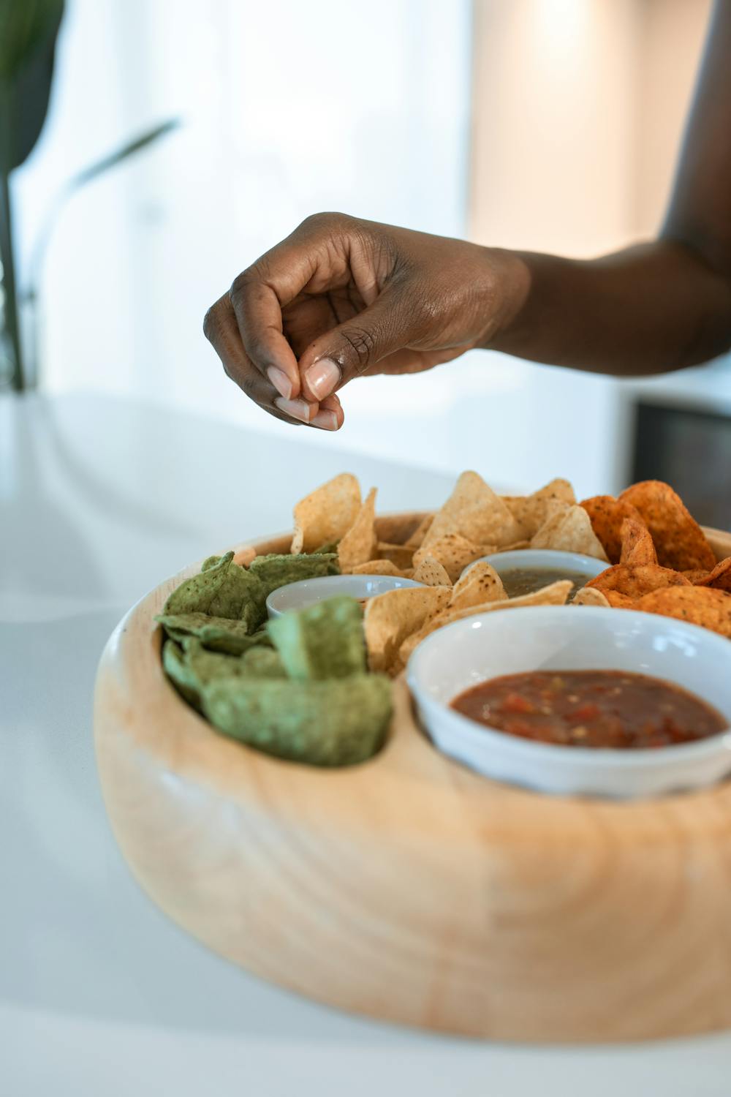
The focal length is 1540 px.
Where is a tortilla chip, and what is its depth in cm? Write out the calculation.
Position in the image: (305, 715)
Edge pixels: (204, 709), (388, 722)
Size in the image = √((388 - 204)² + (722 - 709)²) = 184 px
Actual size ≈ 5.3 cm
Depth = focal length · actual size / size in the image = 1540 · 5.3 / 184 = 44.4 cm
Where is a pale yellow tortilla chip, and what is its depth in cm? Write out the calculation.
Position in the image: (502, 603)
Edge pixels: (399, 649), (572, 583)
Size in the image = √((572 - 399)² + (649 - 583)²) = 185 px
Actual size ≈ 6.4 cm
Depth = focal length · actual size / size in the image = 1540 · 6.4 / 185 = 53.3 cm
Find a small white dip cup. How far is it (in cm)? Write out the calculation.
Position in the image: (331, 590)
Edge pixels: (267, 600), (422, 583)
Size in the image = √((422 - 267)² + (600 - 583)²) = 156 px
Actual size ≈ 6.1 cm
Depth = focal length · actual size / size in the image = 1540 · 6.1 / 156 = 60.2 cm
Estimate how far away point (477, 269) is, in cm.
71.8
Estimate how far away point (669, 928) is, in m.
0.415
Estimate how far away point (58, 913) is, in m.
0.470
